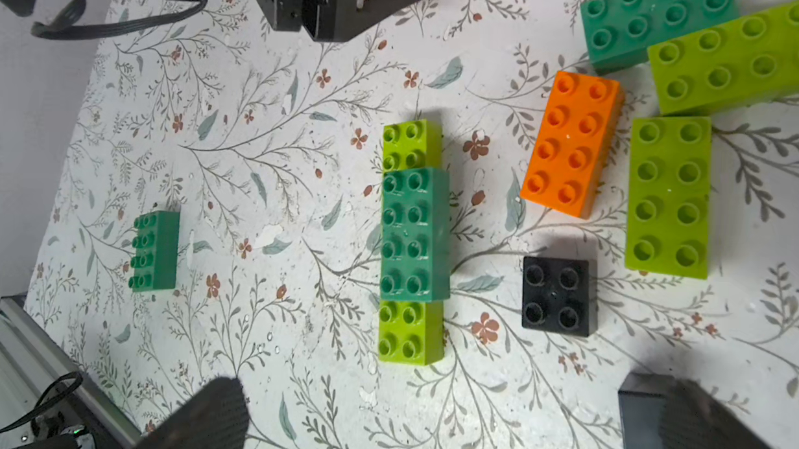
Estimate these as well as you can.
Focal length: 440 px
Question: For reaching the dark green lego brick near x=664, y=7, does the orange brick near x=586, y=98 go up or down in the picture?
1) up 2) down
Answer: 1)

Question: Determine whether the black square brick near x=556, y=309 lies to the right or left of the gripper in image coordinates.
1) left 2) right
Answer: 2)

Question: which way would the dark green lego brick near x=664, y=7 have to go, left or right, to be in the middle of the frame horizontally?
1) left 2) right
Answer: 1)

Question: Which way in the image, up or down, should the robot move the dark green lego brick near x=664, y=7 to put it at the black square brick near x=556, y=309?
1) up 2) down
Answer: 2)

